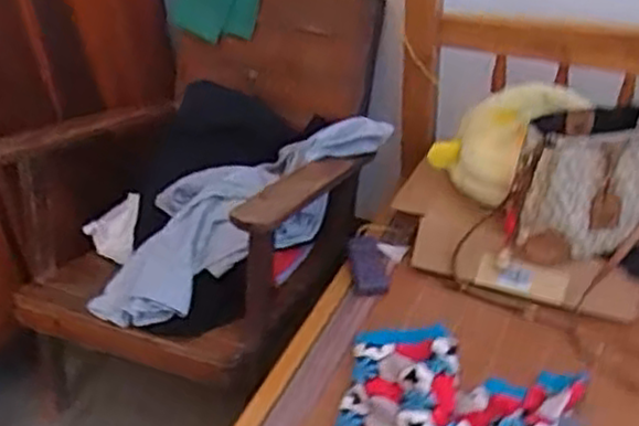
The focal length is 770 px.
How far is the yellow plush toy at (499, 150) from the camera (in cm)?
124.5
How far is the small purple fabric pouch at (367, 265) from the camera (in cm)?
127.7
